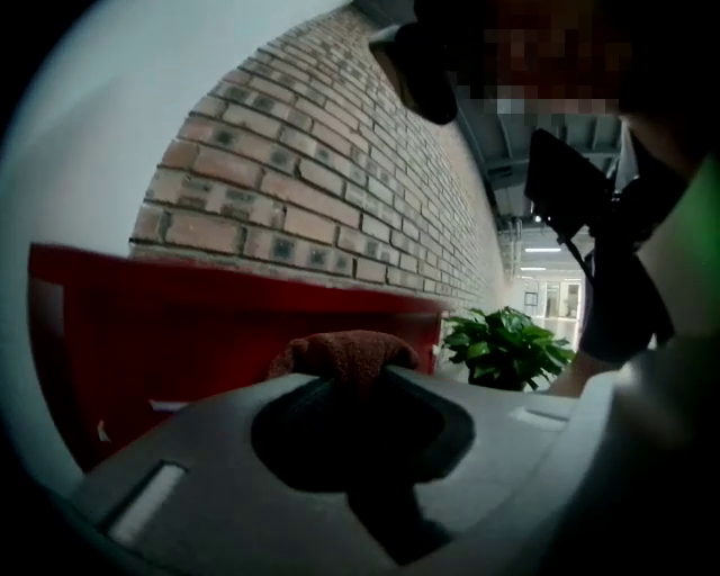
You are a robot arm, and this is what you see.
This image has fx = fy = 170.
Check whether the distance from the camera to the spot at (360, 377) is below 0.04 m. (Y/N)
N
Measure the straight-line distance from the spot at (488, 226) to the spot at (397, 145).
2.384 m
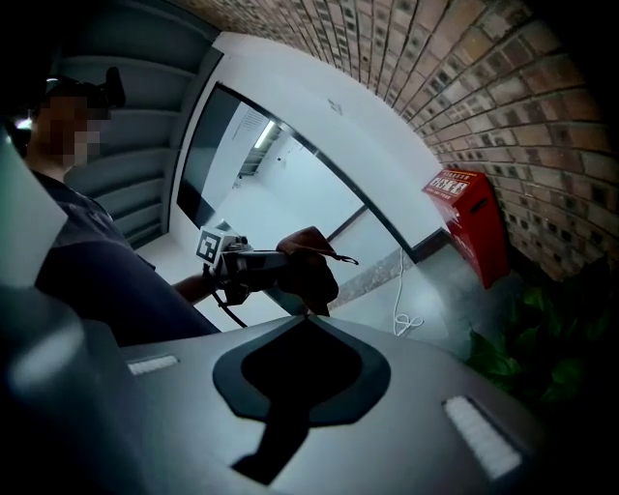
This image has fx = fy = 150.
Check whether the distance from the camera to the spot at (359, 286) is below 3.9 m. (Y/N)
Y
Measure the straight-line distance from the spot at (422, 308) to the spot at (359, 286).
0.873 m
